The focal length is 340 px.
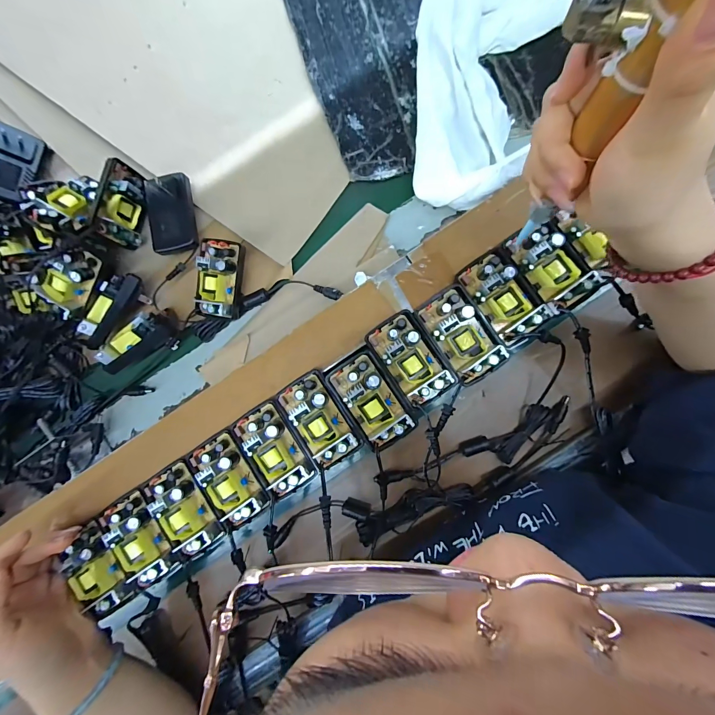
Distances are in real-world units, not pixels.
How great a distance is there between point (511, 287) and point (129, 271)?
40.3 cm

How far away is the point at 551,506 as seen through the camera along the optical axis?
0.27 meters

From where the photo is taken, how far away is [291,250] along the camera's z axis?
0.38 metres

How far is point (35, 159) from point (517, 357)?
0.58 m

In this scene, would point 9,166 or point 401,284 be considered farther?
point 9,166

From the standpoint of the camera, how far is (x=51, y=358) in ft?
1.20

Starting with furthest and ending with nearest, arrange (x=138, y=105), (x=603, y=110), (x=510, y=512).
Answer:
(x=138, y=105) > (x=510, y=512) > (x=603, y=110)

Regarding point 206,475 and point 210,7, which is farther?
point 210,7

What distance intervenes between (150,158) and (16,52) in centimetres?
16.2

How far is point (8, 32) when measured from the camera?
1.165 feet

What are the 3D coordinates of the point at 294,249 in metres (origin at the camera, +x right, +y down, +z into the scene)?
(-0.070, -0.121, 0.377)

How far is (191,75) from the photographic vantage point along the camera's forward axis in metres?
0.39

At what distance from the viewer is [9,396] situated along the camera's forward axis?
344 mm

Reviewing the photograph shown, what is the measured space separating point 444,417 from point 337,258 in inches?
7.92

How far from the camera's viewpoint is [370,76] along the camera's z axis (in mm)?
372

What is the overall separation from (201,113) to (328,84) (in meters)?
0.15

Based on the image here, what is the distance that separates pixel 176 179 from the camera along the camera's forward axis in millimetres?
359

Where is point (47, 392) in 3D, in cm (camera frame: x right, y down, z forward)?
(-33.4, 3.8, 36.2)

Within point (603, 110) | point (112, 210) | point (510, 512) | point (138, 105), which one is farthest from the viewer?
point (138, 105)

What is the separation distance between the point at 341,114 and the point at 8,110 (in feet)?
1.24

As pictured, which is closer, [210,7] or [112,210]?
[112,210]

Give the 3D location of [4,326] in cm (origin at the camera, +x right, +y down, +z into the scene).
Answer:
(-36.1, -3.2, 34.4)

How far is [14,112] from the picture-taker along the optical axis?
0.38 meters
